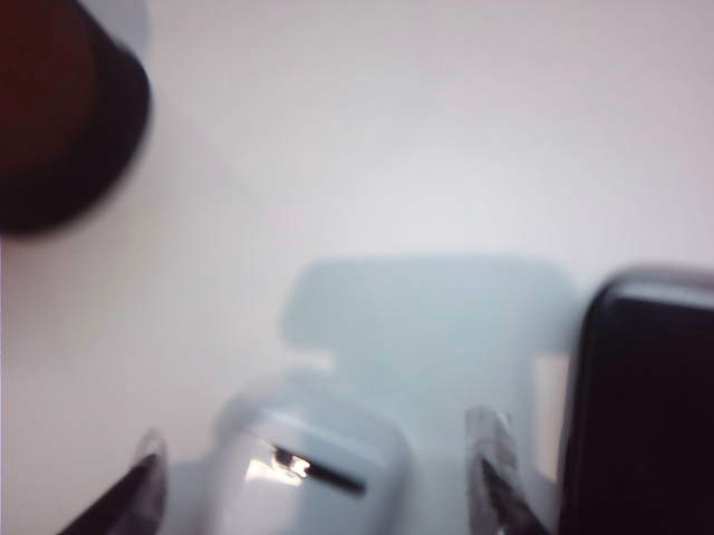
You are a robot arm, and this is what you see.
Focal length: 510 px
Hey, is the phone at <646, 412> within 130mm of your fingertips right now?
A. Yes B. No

A.

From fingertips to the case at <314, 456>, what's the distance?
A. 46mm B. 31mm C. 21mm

B.

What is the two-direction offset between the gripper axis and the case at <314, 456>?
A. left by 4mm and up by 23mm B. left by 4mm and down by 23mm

B.

